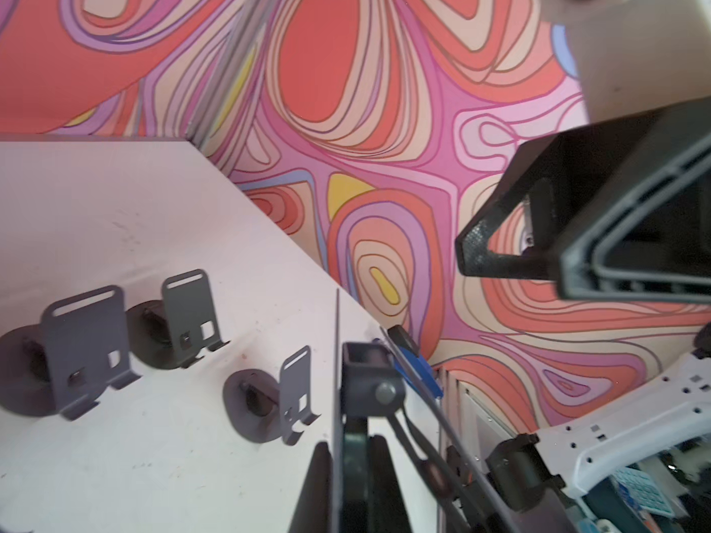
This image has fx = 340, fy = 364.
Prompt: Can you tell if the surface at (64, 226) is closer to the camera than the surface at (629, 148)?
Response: no

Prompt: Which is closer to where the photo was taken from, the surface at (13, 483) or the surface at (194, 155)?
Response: surface at (13, 483)

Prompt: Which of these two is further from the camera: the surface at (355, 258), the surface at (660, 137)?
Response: surface at (355, 258)

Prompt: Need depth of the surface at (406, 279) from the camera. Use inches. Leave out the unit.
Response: 28.7

